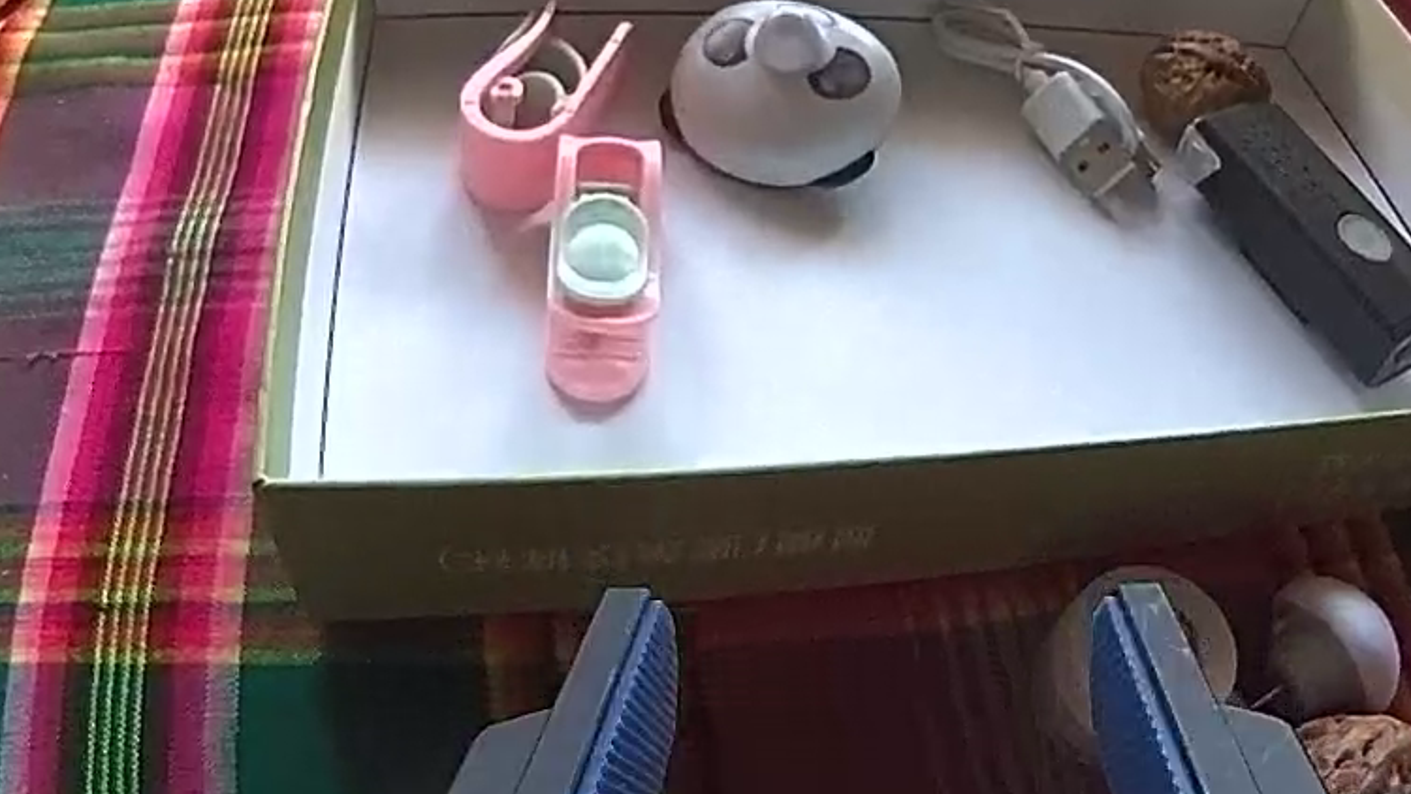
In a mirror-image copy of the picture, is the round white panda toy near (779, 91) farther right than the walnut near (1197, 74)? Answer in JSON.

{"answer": "yes"}

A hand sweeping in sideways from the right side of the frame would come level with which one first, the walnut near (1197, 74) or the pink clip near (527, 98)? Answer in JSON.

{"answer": "the walnut"}

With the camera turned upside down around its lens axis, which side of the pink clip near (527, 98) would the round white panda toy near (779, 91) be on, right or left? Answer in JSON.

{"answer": "left"}

